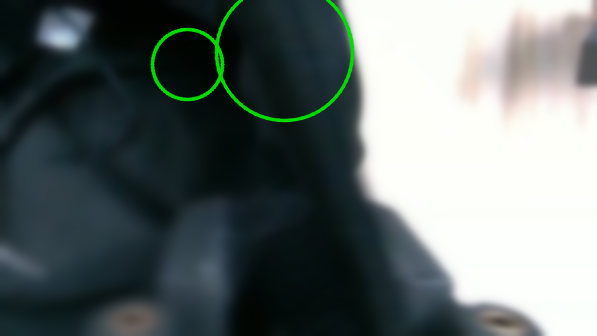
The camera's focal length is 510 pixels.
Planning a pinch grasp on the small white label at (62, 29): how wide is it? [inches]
For the small white label at (62, 29), the width is 0.9 inches.
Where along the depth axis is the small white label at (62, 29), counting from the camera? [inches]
From the viewpoint of this photo, the small white label at (62, 29) is 10.1 inches away.
